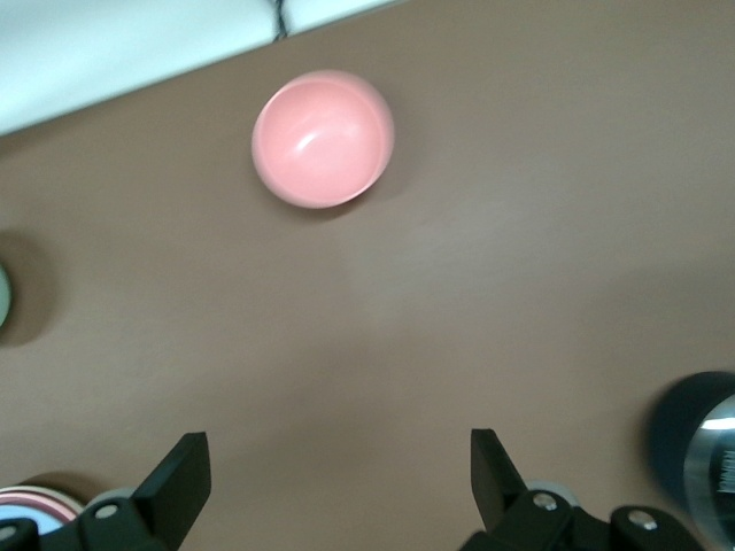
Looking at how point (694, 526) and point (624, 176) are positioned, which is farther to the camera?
point (624, 176)

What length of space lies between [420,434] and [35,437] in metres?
0.451

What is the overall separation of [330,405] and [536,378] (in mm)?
234

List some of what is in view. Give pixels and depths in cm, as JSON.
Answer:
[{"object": "dark pot", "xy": [701, 442], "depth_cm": 39.8}]

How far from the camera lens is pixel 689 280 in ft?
1.623

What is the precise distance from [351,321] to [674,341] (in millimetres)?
362

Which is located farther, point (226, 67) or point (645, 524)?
point (226, 67)

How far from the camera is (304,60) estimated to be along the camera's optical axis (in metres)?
0.531

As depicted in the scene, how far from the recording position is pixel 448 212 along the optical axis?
509 mm

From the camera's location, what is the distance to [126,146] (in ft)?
1.742

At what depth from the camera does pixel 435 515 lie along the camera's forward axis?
0.494 meters

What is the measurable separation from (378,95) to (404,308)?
0.250m

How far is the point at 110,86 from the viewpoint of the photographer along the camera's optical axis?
1.700ft

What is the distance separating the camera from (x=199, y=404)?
51.2 cm

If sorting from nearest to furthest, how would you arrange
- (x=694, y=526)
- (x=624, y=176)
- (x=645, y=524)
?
(x=645, y=524)
(x=694, y=526)
(x=624, y=176)

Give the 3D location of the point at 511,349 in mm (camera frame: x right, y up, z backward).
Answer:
(157, -81, -495)

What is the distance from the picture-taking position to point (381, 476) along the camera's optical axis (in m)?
0.500

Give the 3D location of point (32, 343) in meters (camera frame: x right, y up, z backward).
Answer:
(-0.401, -0.079, -0.522)
